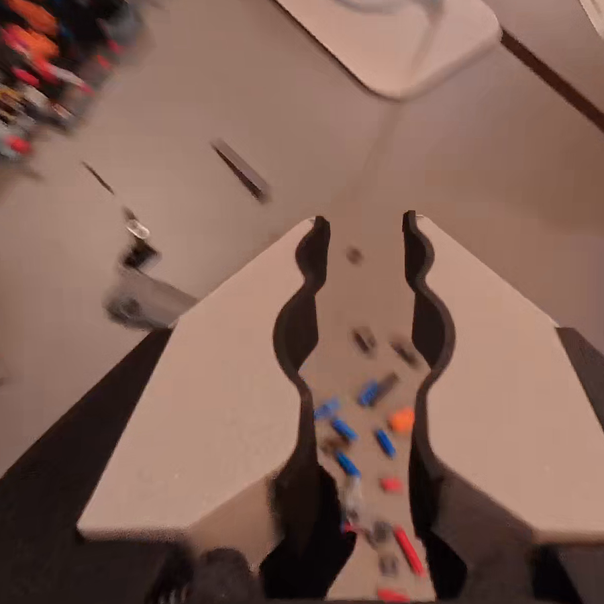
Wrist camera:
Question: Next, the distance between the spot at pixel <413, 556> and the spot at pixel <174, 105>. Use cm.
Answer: 30.4 centimetres

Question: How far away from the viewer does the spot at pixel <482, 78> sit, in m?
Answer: 0.422 metres

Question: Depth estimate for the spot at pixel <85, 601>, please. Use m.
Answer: 0.061 metres

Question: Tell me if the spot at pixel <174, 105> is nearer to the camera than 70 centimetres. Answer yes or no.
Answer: yes

